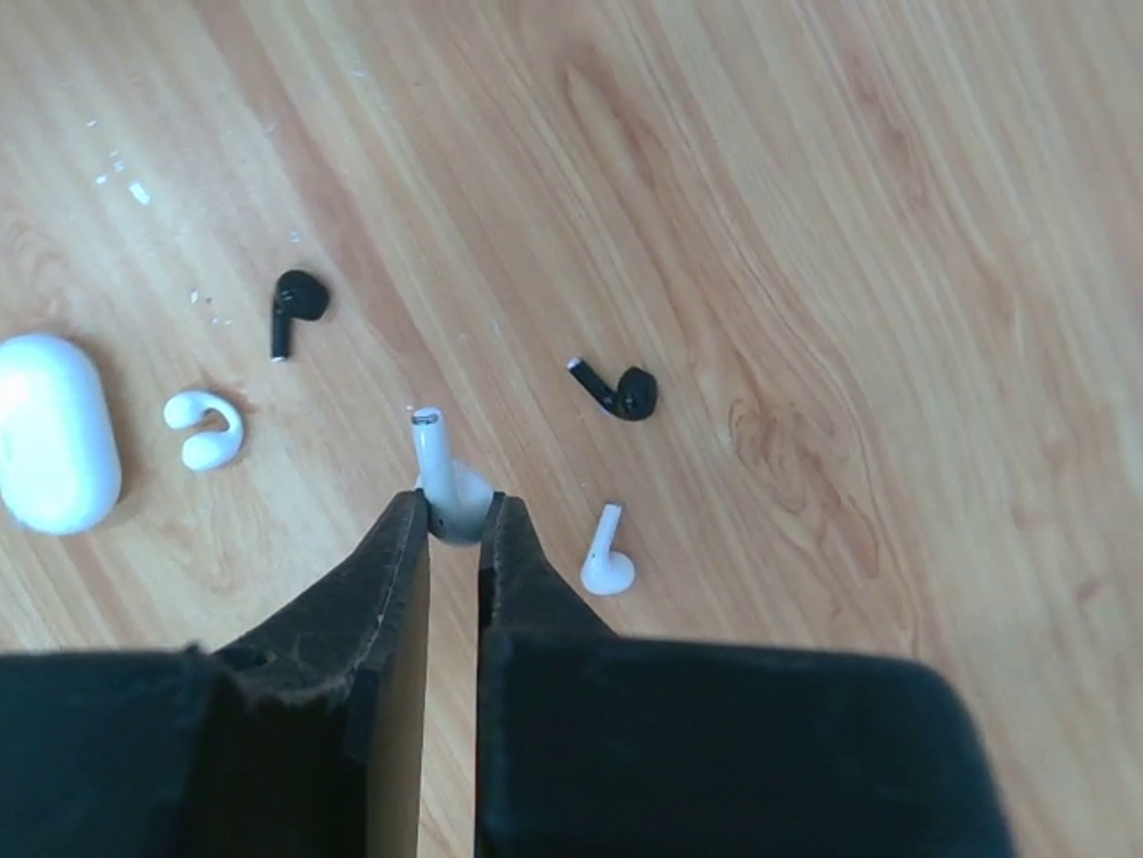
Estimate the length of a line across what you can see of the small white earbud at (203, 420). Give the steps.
Physical span ≈ 2.7 cm
Opposite edges: (190, 390), (222, 464)
Span in pixels = √((222 − 190)² + (464 − 390)²) = 81 px
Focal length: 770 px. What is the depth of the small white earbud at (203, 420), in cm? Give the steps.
Depth = focal length × physical span / span in pixels = 770 × 2.7 / 81 = 25.7 cm
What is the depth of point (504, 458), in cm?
27.0
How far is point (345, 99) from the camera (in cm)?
25.1
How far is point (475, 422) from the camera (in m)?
0.268
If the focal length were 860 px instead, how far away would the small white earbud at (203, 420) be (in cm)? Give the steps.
Depth = focal length × physical span / span in pixels = 860 × 2.7 / 81 = 28.7 cm
